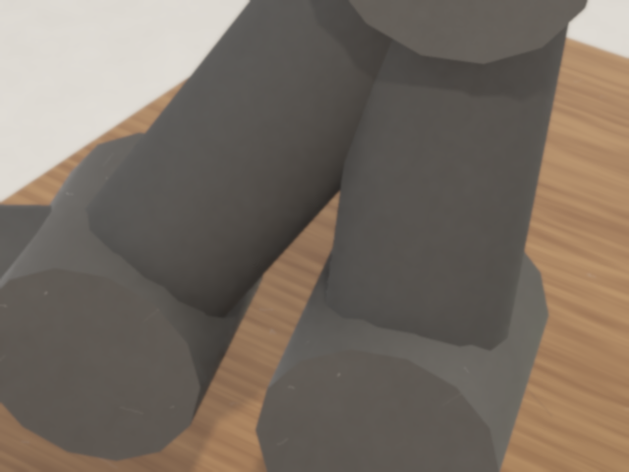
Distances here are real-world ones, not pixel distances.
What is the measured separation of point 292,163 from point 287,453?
0.415 feet

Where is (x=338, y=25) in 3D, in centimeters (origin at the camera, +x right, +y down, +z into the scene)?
(0.9, -7.9, 86.0)

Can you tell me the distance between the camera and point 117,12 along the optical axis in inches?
126.89

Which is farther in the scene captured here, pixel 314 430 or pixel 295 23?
pixel 314 430

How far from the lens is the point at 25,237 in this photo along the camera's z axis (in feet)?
3.313

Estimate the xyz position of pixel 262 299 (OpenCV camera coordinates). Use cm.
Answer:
(-2.9, 3.6, 129.9)

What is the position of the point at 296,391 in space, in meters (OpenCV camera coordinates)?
(-0.007, 0.063, 0.933)

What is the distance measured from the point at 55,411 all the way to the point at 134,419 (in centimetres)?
3.7

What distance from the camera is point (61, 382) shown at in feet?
3.272

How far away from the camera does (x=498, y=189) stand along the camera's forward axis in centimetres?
88.6

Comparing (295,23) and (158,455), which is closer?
(295,23)

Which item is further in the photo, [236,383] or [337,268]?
[236,383]

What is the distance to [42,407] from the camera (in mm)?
1009

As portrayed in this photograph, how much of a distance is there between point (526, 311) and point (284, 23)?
18.3cm

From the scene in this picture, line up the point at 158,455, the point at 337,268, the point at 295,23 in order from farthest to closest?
the point at 158,455, the point at 337,268, the point at 295,23

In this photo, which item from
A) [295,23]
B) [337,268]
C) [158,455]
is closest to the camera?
[295,23]

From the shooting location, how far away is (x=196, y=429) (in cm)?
120.5

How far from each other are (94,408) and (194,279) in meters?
0.082

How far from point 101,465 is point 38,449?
3.6 centimetres

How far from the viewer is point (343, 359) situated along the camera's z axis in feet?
3.009

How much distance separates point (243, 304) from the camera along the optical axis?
40.66 inches

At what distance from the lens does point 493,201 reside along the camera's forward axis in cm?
88.9

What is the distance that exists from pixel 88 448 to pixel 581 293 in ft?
1.264
